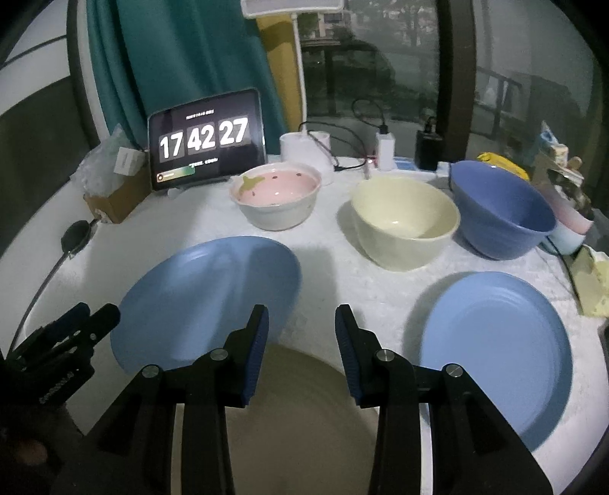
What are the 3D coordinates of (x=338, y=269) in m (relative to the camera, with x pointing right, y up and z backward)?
(0.040, -0.022, -0.253)

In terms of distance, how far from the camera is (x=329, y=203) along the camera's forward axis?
34.7 cm

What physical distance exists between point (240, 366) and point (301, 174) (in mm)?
297

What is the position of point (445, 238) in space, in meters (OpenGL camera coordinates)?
(0.129, 0.009, -0.183)

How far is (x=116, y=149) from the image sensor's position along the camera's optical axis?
0.328 meters

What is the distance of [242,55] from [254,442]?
1.759 ft

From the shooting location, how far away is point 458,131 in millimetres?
402

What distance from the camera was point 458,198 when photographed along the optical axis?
22.4cm

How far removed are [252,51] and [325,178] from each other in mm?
278

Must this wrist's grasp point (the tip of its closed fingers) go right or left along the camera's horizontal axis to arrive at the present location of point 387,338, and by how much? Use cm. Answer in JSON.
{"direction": "right", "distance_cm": 7.5}

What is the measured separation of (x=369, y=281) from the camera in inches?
9.30

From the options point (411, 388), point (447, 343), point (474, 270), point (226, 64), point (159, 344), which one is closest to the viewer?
point (411, 388)

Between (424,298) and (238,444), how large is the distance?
0.710ft

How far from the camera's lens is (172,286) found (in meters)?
0.244

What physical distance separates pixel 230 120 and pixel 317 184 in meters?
0.247

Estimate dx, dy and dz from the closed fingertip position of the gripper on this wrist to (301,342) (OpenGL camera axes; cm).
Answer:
(-0.1, -4.5, -6.5)

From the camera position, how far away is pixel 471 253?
24.5cm

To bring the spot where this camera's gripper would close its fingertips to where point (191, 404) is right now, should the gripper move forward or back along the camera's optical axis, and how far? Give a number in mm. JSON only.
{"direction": "back", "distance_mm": 79}

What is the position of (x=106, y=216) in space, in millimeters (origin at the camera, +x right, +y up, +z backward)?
(-398, 64, -352)

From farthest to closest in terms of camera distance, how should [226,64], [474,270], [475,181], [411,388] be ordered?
[226,64]
[475,181]
[474,270]
[411,388]

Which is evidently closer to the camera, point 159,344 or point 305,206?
point 159,344

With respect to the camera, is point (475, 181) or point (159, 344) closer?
point (159, 344)

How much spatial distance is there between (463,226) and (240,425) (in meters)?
0.310

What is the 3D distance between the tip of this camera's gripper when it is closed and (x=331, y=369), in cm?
5.9

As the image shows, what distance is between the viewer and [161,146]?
15.15 inches

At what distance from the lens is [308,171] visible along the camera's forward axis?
32.0 cm
